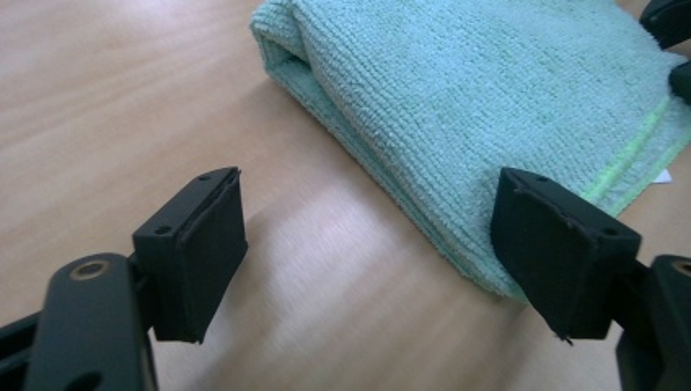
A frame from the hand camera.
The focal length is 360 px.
- larger camera distance the point at x=75, y=33 or the point at x=157, y=162: point at x=75, y=33
- the point at x=281, y=118 depth (from camera) (inches): 5.0
- measured depth of the point at x=550, y=153 (inches): 3.8
- direct distance the point at x=157, y=162–the point at x=670, y=31 (inches): 7.7
- estimated depth of the point at x=416, y=64 (inches): 3.9
- dist the point at x=416, y=64 to the point at x=75, y=33 (inches): 5.6
